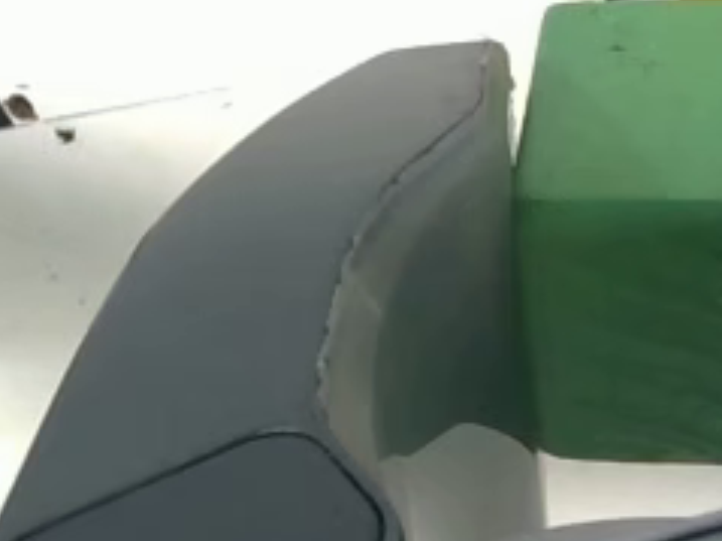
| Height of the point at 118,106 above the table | 0.0 in |
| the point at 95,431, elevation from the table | 7.8 in |
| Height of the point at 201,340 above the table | 7.5 in |
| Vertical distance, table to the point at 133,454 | 7.9 in |
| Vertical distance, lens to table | 9.8 in |
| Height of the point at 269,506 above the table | 8.0 in |
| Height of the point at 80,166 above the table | 0.0 in |
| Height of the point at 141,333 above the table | 7.5 in |
